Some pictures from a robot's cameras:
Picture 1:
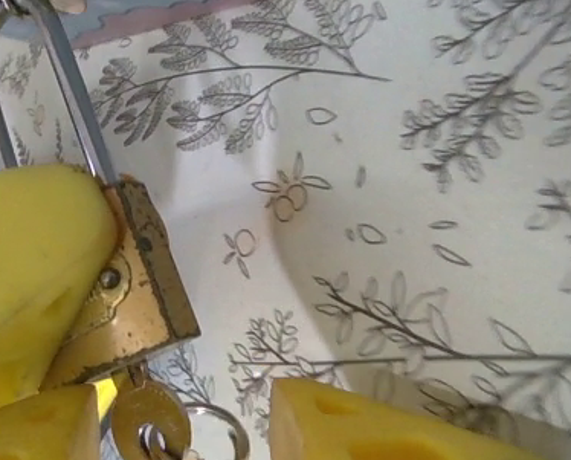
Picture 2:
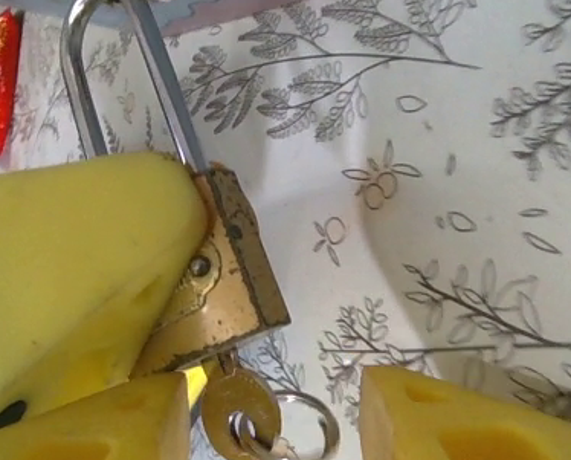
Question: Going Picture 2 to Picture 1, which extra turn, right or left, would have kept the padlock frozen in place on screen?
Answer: Left

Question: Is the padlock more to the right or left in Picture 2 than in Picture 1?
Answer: Right

